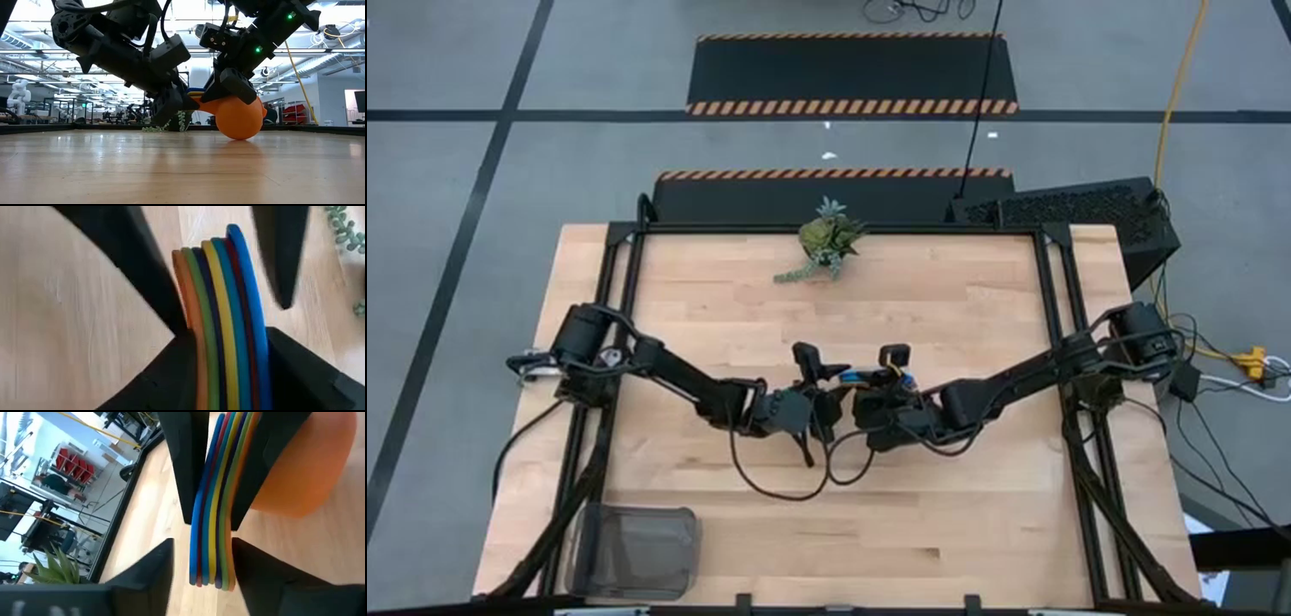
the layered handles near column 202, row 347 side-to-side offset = 7 mm to the left
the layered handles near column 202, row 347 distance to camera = 94 mm
